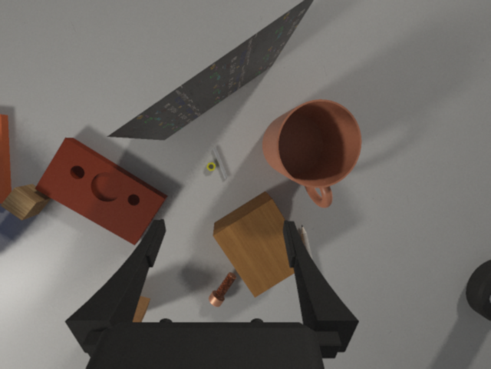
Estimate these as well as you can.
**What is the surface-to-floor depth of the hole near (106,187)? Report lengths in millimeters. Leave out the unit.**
4

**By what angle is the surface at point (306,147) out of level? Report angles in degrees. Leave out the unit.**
0

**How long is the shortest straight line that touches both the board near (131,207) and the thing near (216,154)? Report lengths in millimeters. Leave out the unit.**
71

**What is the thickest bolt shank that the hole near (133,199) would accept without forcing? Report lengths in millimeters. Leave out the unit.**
13

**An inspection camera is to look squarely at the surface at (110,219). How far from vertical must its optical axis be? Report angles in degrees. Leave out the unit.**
0

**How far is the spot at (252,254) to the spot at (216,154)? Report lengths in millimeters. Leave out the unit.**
121

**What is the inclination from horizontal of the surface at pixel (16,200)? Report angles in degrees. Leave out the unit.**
0

